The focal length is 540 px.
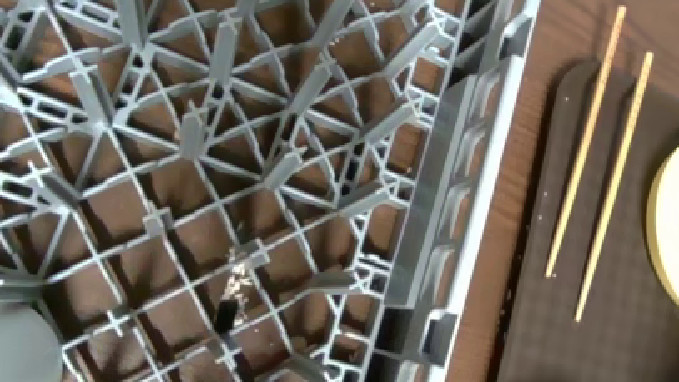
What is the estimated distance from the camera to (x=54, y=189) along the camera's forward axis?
28.7cm

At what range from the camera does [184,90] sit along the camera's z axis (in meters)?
0.35

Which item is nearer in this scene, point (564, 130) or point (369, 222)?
point (369, 222)

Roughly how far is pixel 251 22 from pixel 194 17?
0.04 meters

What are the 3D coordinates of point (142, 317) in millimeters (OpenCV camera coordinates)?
(-120, 78, 332)

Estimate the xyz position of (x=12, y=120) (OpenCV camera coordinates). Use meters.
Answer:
(-0.188, -0.040, 0.325)

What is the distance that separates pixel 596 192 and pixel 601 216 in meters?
0.02

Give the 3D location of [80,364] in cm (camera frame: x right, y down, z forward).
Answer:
(-14.9, 10.1, 31.4)

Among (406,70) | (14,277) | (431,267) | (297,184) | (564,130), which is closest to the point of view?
(14,277)

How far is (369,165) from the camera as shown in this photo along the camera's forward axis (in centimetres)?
38.2

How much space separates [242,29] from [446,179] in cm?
16.9

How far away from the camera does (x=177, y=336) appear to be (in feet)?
1.10

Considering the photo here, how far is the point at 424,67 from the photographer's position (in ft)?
1.35

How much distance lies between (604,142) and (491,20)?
160 mm

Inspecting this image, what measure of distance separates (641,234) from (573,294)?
90 millimetres

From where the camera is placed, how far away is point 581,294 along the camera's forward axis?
1.381 ft

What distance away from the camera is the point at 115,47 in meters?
0.34

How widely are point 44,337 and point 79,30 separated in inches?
7.26

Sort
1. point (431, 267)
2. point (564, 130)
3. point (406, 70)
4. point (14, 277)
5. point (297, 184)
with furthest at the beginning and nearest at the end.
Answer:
point (564, 130) > point (406, 70) > point (297, 184) > point (431, 267) > point (14, 277)

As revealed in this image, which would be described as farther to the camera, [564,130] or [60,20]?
[564,130]

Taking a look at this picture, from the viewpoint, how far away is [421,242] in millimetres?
344

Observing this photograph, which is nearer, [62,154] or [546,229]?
[62,154]

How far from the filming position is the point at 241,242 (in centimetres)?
35.1
